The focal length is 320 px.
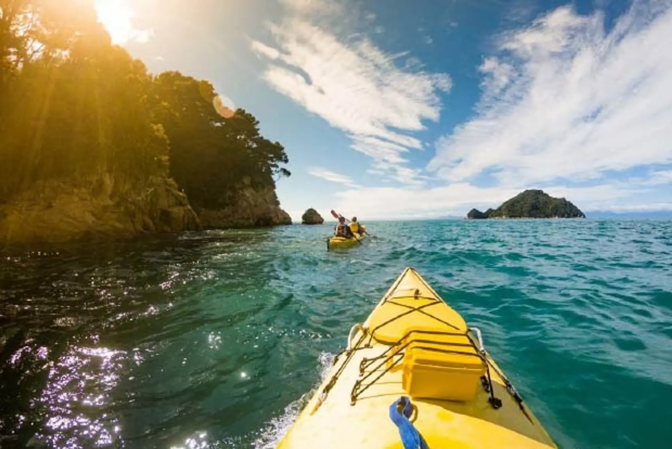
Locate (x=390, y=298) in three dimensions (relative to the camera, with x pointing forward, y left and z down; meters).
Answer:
(5.14, -0.86, 1.17)

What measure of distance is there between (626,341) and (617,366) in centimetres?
129

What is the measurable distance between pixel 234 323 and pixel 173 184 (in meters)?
30.9

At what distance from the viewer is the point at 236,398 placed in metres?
4.47

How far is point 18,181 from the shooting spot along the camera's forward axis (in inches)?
818

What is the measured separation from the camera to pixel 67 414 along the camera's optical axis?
3.96 meters

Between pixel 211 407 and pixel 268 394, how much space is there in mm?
782

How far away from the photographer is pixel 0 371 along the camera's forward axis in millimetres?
4801

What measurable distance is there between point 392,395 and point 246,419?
220 cm

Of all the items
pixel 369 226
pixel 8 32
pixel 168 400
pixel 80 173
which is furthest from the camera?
pixel 369 226

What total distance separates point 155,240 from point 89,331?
19.3 meters

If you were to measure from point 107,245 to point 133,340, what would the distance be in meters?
18.0

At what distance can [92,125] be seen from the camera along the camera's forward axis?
79.2 ft

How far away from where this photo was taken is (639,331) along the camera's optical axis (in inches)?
254

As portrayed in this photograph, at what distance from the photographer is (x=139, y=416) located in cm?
400

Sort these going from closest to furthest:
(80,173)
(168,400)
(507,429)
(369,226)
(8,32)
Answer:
1. (507,429)
2. (168,400)
3. (8,32)
4. (80,173)
5. (369,226)

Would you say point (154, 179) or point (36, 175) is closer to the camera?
point (36, 175)

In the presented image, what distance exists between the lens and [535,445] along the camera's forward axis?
2.38m

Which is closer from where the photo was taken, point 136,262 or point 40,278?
point 40,278

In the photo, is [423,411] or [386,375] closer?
[423,411]

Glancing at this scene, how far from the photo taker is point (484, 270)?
1310 centimetres

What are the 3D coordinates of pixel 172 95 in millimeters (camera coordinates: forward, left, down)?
(45812, 23158, -18201)

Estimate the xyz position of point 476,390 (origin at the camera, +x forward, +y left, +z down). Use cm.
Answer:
(287, -125, 147)
